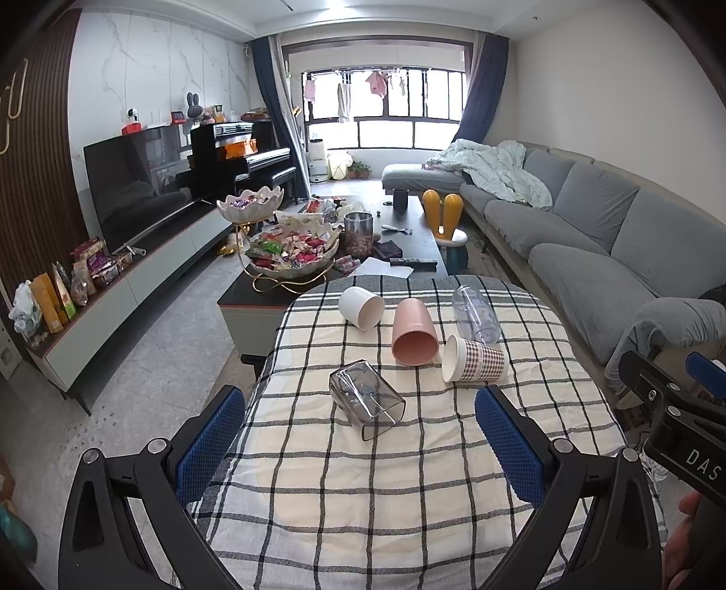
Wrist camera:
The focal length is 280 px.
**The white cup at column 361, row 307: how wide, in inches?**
3.4 inches.

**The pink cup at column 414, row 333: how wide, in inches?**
2.6 inches.

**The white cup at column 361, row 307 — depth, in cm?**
47.4 centimeters.

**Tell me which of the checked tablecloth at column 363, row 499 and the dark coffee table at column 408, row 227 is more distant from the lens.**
The dark coffee table.

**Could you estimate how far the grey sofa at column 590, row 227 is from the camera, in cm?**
122.7 centimeters.

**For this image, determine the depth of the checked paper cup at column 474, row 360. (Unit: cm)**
37.1 centimeters.

